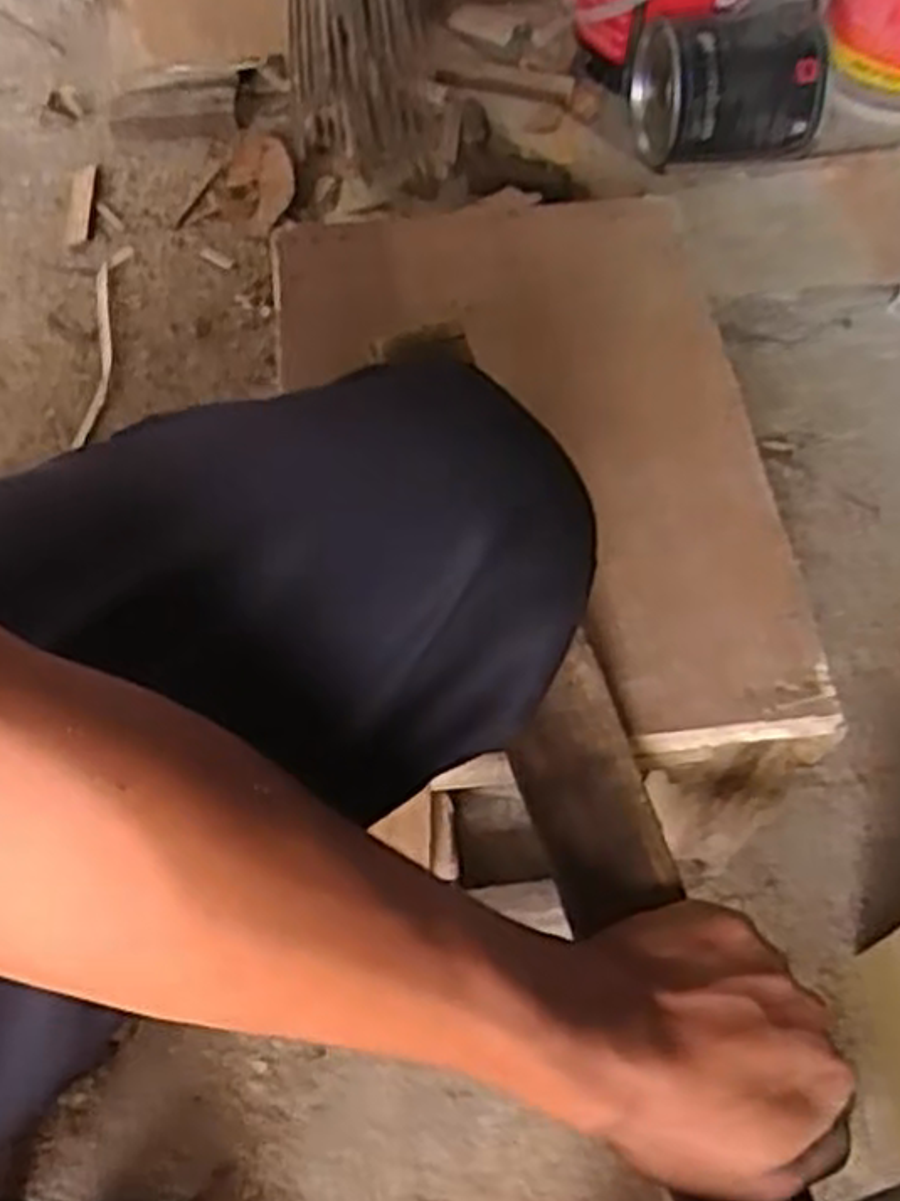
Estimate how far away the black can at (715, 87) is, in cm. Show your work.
Opposite edges: (627, 87), (827, 87)
Real span ≈ 15.9 cm
Span in pixels = 827 - 627 = 200 px
Focal length ≈ 1170 px
Distance = focal length * real span / span in pixels = 1170 * 15.9 / 200 = 93.0 cm
